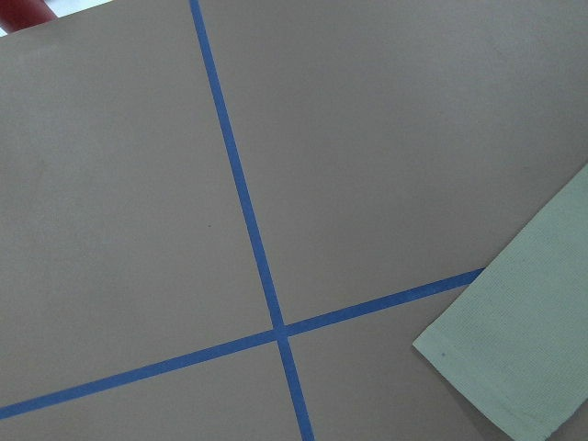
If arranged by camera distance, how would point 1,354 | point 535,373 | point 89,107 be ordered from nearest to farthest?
1. point 535,373
2. point 1,354
3. point 89,107

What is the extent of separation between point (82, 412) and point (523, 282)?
402 mm

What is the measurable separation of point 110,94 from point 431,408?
0.433 m

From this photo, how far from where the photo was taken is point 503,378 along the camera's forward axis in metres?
0.351

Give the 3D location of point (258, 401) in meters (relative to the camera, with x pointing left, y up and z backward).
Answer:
(0.031, -0.152, -0.366)

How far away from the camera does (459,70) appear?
0.421m

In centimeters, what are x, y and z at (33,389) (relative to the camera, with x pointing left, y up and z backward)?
(23.6, -15.0, -38.4)

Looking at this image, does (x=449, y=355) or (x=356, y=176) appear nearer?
(x=449, y=355)

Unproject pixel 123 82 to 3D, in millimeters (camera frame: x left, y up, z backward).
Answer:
(181, 149, -453)

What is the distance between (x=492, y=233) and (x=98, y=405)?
38.1cm

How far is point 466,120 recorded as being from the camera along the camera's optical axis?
1.339 ft

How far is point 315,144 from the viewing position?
0.416m

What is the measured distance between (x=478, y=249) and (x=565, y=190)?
9.6 cm

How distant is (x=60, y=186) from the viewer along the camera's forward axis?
430mm

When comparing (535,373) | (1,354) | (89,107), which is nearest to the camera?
(535,373)

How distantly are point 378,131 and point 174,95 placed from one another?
21.3 centimetres

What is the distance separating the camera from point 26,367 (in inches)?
15.33

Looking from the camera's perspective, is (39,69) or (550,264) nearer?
(550,264)

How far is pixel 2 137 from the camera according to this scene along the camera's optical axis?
1.477 feet

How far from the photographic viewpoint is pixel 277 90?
0.434 meters

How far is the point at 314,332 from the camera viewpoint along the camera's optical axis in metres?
0.375

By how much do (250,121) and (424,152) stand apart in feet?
0.564

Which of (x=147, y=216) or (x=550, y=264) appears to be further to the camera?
(x=147, y=216)
